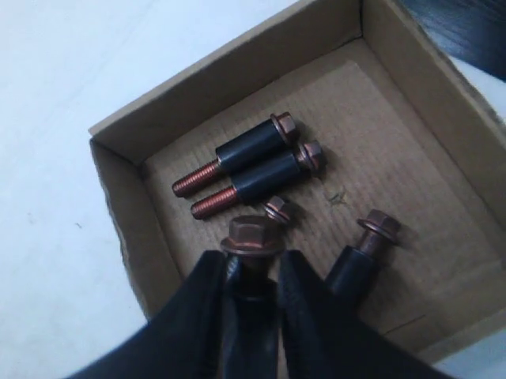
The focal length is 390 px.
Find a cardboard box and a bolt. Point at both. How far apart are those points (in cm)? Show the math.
Cardboard box: pixel (413, 141), depth ≈ 19.5 cm
Bolt: pixel (277, 133), depth ≈ 19.5 cm
Gap in the image plane ≈ 6.9 cm
Depth gap = 19.5 - 19.5 = 0.0 cm
Total distance = sqrt(gap in the image plane^2 + depth gap^2) = sqrt(6.9^2 + 0.0^2) = 6.9 cm
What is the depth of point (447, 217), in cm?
18.2
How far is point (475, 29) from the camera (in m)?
0.205
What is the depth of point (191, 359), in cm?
6.5
